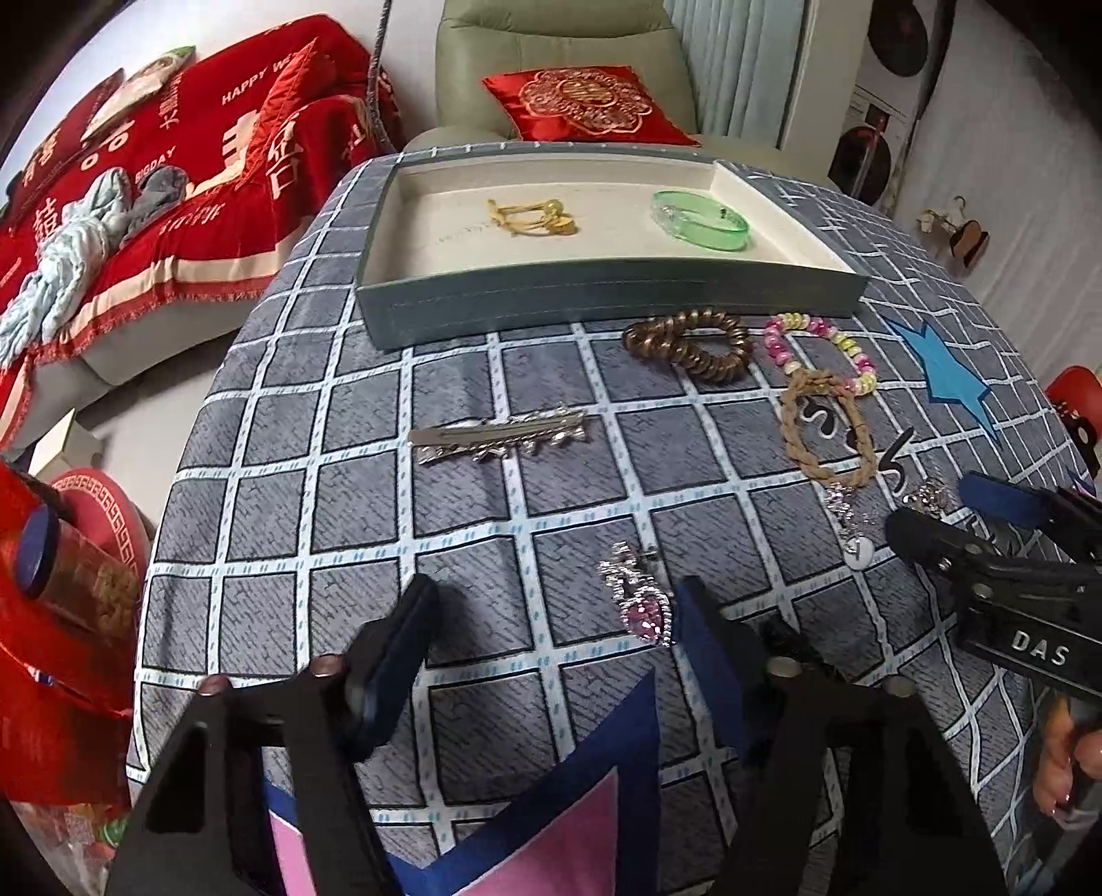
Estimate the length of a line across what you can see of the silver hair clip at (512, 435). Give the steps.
Real size ~ 6.2 cm
Edges: (415, 451), (583, 424)
Size in the image = sqrt((583 - 415)**2 + (451 - 424)**2) = 170 px
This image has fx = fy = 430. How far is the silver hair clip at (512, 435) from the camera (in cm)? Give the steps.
Depth = focal length * real size / size in the image = 430 * 6.2 / 170 = 15.7 cm
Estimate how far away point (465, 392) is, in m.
0.165
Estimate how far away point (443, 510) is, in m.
0.138
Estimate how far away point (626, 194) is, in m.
0.292
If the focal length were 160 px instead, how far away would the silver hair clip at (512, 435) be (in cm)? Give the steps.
Depth = focal length * real size / size in the image = 160 * 6.2 / 170 = 5.8 cm
